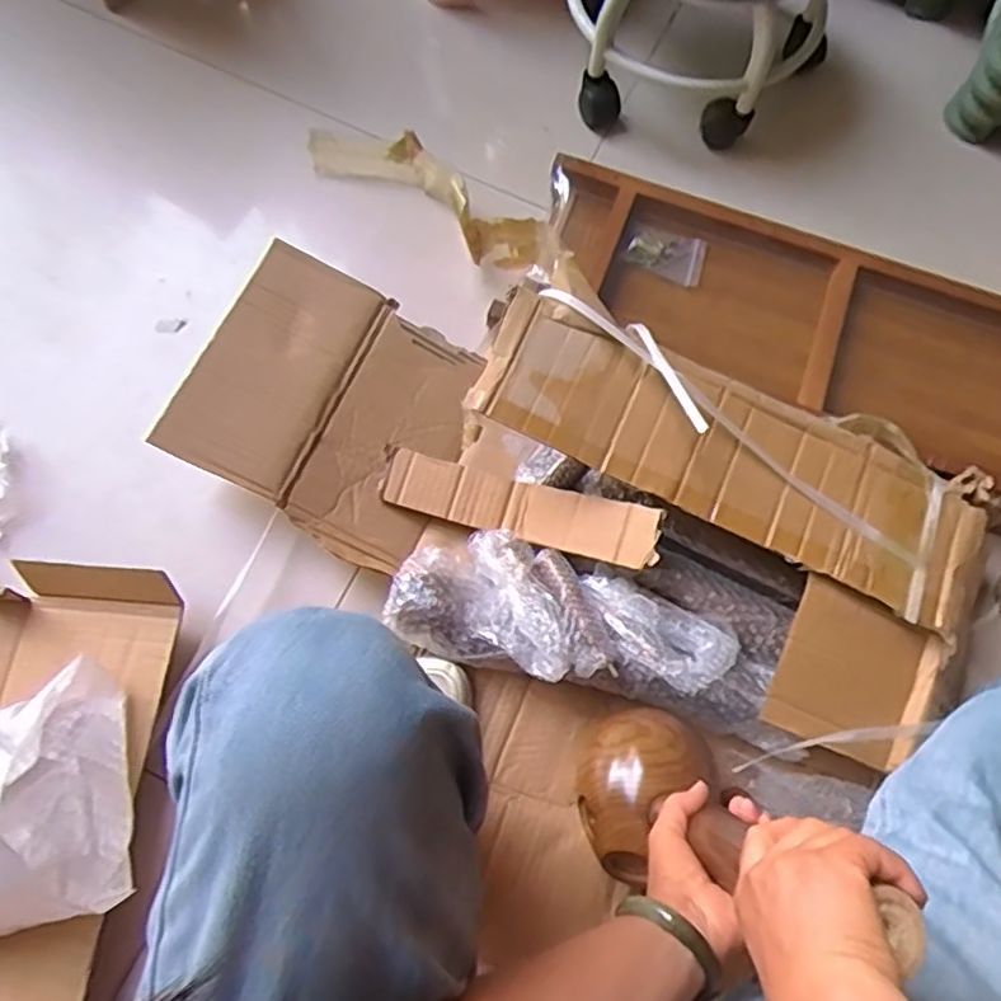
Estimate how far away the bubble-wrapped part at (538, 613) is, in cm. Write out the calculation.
Edge pixels: (398, 570), (731, 669)
Real size ≈ 33.3 cm
Apparent size = √((731 − 398)² + (669 − 570)²) = 347 px
Focal length ≈ 740 px
Distance from the camera = focal length × real size ÷ apparent size = 740 × 33.3 ÷ 347 = 71.0 cm
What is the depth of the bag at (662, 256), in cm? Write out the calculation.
Edge pixels: (626, 241), (703, 267)
Real size ≈ 9.5 cm
Apparent size = √((703 − 626)² + (267 − 241)²) = 81 px
Distance from the camera = focal length × real size ÷ apparent size = 740 × 9.5 ÷ 81 = 86.8 cm
